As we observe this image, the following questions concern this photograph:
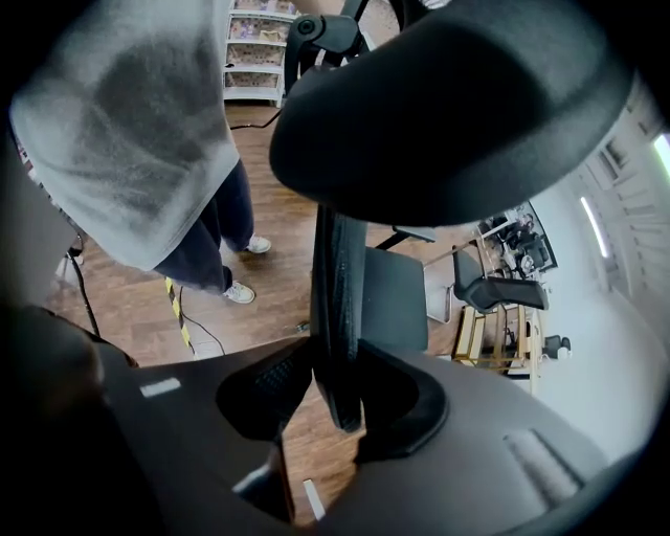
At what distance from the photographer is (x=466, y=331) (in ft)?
4.28

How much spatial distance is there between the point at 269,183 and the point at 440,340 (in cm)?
208.2

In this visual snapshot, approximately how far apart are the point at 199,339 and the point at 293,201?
1161mm

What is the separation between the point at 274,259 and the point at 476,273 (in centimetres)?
159.1

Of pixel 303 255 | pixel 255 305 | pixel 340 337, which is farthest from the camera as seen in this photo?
pixel 303 255

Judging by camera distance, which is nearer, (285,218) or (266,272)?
(266,272)

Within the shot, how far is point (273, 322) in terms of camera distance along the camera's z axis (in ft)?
2.83

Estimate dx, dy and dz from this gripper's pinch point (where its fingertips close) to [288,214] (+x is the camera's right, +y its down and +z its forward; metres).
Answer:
(-0.368, -0.432, 1.053)

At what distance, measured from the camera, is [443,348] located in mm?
1230

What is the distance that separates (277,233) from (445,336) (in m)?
1.75

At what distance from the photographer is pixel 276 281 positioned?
958mm

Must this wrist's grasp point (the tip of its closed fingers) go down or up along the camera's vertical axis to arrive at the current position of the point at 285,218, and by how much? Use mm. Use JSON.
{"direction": "up", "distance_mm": 393}

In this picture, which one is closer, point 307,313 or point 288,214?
point 307,313

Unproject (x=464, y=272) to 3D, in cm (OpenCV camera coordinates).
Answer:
(95.4, 7.1, 99.9)

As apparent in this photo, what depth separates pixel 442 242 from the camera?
1799 mm

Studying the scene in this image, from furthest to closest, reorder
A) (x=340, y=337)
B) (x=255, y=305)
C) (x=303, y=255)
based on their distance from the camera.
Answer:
1. (x=303, y=255)
2. (x=255, y=305)
3. (x=340, y=337)

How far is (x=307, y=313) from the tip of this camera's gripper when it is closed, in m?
0.91

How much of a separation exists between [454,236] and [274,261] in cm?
240.9

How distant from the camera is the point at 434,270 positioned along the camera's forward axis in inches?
60.33

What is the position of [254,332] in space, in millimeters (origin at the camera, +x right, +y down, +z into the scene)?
(-470, 396, 805)

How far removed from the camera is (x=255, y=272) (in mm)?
928

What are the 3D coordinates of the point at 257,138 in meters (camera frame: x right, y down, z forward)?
(-0.871, -1.357, 1.349)

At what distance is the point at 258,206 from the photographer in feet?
3.57

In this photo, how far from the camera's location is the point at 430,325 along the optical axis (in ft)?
4.13

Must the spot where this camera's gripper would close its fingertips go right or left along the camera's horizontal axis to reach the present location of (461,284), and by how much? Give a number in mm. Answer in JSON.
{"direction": "right", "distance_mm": 878}

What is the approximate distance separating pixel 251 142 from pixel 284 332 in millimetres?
1823

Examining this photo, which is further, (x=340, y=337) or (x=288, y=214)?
(x=288, y=214)
